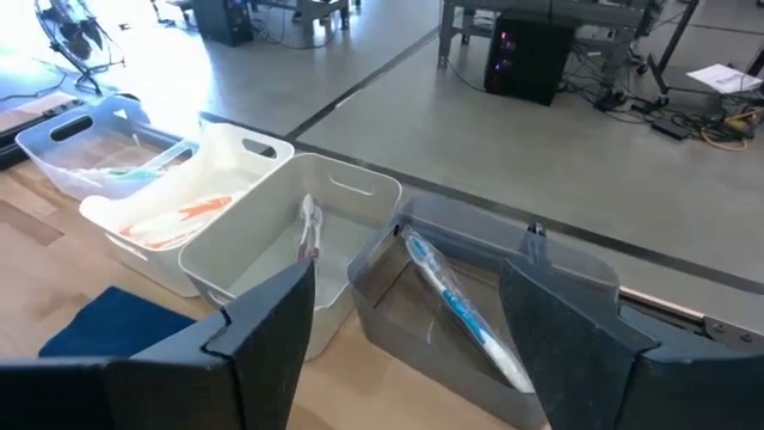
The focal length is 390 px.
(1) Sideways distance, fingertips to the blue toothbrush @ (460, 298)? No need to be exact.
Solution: right by 6 cm
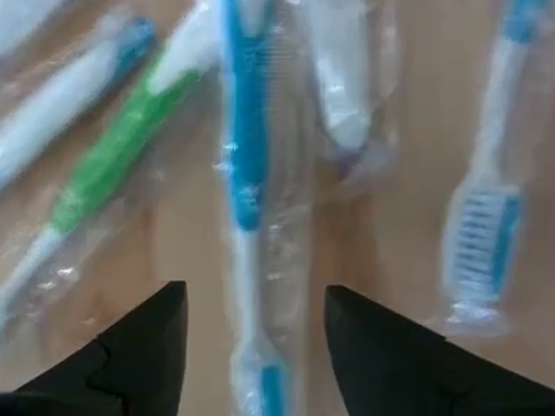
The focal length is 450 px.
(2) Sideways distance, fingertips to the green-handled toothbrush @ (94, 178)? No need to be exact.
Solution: left by 5 cm
